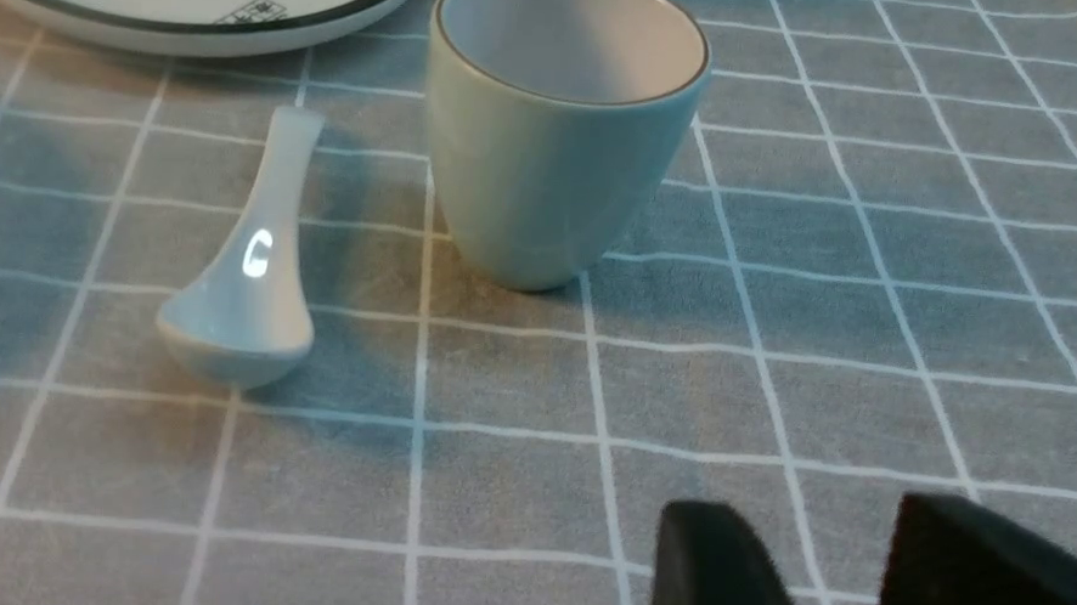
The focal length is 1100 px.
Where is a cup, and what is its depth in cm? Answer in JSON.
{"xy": [565, 52], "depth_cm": 33.5}
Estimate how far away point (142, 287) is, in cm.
31.8
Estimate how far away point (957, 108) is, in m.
0.439
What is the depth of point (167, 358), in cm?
29.9
